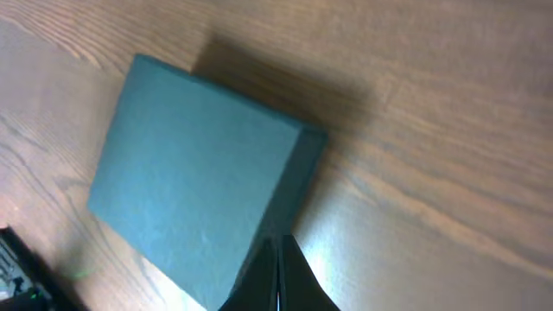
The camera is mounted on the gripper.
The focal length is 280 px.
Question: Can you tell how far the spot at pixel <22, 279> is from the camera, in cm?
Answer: 48.8 cm

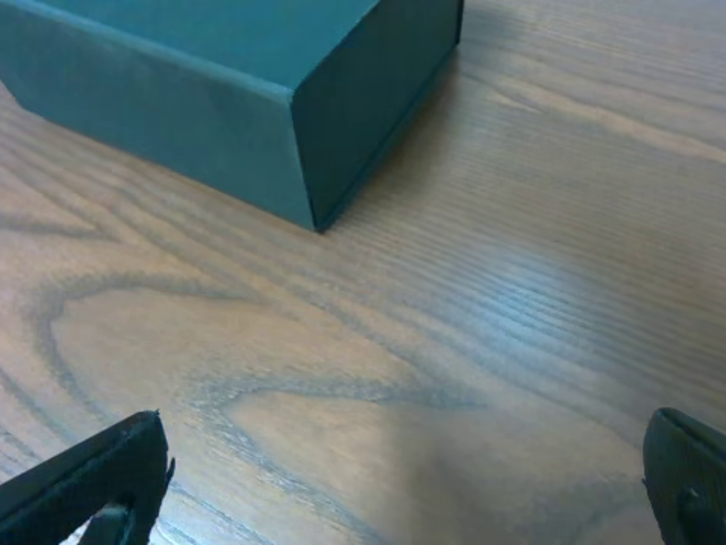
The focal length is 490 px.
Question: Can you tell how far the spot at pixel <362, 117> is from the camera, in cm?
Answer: 23.2 cm

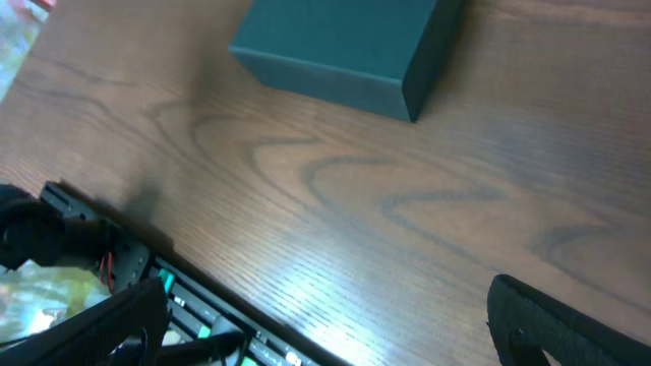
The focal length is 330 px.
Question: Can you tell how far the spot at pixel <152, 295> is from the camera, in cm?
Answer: 8.9 cm

